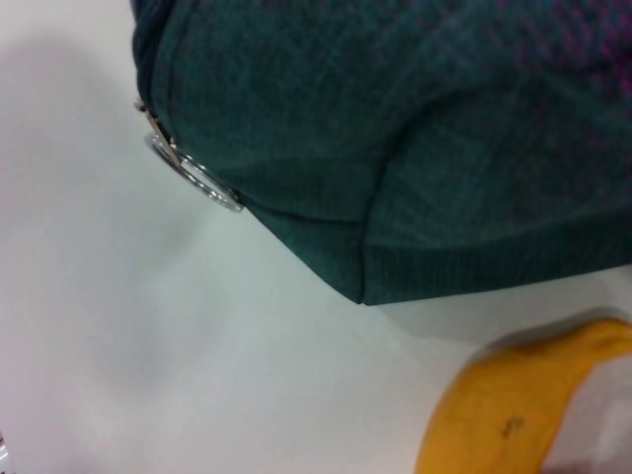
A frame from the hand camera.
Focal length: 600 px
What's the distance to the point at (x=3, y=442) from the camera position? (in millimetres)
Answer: 256mm
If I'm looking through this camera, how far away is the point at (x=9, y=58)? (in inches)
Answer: 11.2in
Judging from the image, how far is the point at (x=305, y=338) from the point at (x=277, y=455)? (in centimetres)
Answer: 4.6cm
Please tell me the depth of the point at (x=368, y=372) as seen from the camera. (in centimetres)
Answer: 22.6cm
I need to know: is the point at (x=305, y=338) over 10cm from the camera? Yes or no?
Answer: yes
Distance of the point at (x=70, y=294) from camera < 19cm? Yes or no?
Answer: no
